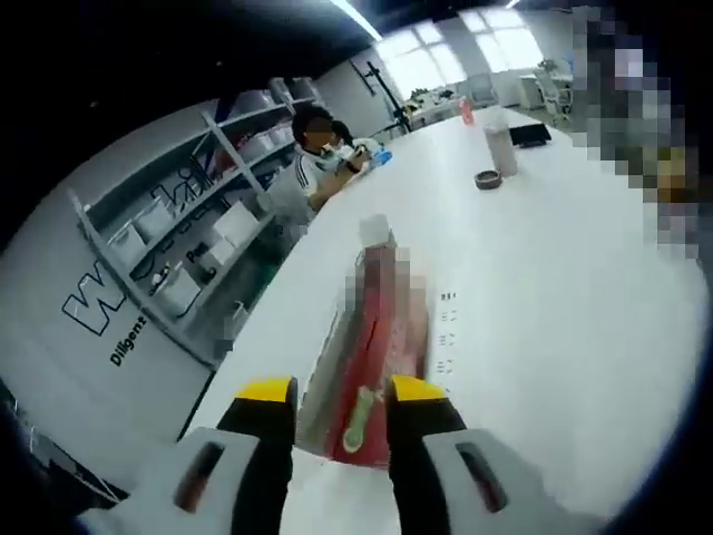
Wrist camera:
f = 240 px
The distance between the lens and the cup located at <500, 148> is 46.5 cm.
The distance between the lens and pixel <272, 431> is 6.4 cm.
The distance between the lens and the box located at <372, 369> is 18.8 cm.
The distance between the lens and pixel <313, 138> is 128.5 cm.
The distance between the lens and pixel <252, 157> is 244.5 cm.
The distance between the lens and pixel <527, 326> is 24.9 cm.
